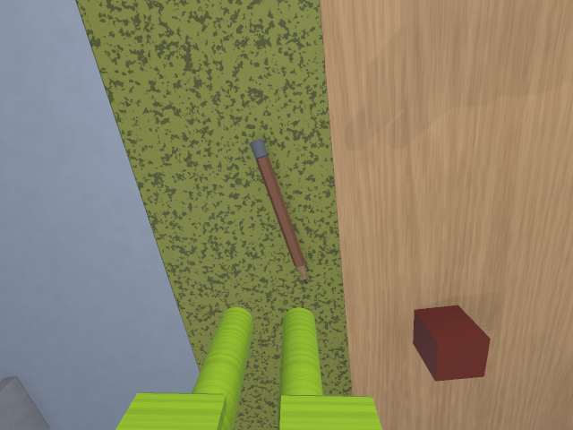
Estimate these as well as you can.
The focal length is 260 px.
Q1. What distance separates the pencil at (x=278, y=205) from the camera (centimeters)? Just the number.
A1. 18.9

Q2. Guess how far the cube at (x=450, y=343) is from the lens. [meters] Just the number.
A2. 0.192

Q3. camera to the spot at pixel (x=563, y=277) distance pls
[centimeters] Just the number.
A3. 21.8

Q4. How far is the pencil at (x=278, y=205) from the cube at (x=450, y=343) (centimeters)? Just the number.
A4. 16.2

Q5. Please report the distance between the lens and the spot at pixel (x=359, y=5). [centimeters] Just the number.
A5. 15.6

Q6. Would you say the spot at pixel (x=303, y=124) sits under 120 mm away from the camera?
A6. No.

